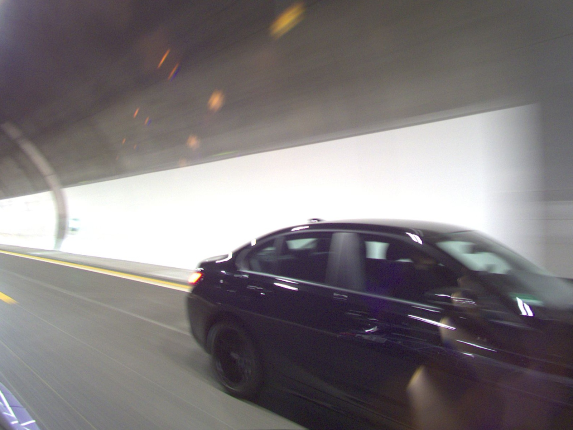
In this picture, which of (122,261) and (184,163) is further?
(122,261)

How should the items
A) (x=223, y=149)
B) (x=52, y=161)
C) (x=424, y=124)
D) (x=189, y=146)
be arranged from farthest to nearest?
(x=52, y=161), (x=189, y=146), (x=223, y=149), (x=424, y=124)

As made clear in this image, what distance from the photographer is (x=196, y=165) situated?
402 inches

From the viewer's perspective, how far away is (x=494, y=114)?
212 inches

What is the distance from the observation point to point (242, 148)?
887cm

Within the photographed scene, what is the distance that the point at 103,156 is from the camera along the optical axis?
13300 millimetres

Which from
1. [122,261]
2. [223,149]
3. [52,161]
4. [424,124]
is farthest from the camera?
[52,161]

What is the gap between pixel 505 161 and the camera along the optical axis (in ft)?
17.8

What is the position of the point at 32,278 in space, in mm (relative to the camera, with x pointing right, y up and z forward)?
(-6750, -1627, 9399)

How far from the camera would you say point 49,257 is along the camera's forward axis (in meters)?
14.8

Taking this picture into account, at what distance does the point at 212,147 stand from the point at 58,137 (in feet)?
29.2

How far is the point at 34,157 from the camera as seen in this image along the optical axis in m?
17.0

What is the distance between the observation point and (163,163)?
11.2m

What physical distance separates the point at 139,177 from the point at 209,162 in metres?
3.93

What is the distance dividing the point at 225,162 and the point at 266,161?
4.71ft

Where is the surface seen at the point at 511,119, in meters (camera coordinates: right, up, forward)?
(3.30, 1.37, 5.27)

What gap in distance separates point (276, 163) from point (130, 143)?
6120 mm

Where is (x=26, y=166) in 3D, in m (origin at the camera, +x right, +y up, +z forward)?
(-13.40, 2.42, 18.25)

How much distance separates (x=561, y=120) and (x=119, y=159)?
12502mm

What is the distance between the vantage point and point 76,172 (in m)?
15.4

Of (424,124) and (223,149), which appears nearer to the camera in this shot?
(424,124)

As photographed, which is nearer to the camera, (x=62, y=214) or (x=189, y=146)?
(x=189, y=146)

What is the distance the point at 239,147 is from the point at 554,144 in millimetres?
6286
